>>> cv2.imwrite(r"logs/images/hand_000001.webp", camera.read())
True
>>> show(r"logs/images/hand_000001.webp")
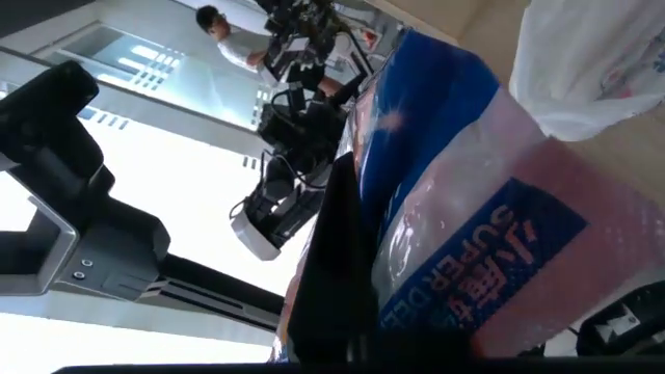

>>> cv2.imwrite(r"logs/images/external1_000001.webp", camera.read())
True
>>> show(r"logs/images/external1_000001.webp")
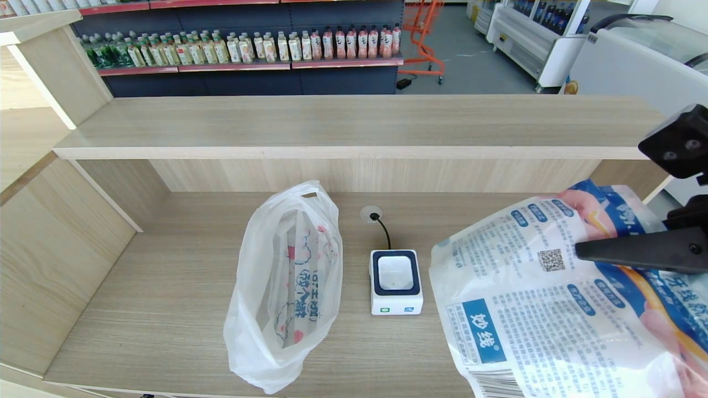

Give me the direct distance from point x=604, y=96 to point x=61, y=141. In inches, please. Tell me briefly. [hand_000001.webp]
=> Estimated: 22.3 in.
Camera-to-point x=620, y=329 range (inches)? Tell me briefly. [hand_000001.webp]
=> Looks like 33.4 in.
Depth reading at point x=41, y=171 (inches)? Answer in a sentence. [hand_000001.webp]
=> Its depth is about 9.3 in.
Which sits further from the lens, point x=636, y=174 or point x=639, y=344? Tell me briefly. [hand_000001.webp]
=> Farther: point x=639, y=344
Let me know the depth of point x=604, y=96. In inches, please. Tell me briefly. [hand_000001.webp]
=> About 16.6 in from the camera.
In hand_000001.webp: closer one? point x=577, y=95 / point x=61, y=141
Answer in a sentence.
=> The nearer one is point x=61, y=141.
